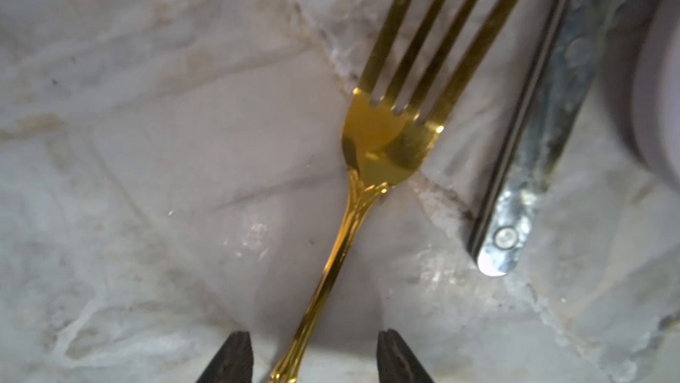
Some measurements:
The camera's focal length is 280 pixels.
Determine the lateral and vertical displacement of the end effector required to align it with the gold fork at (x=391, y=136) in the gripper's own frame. right: 2.1 cm and up: 6.3 cm
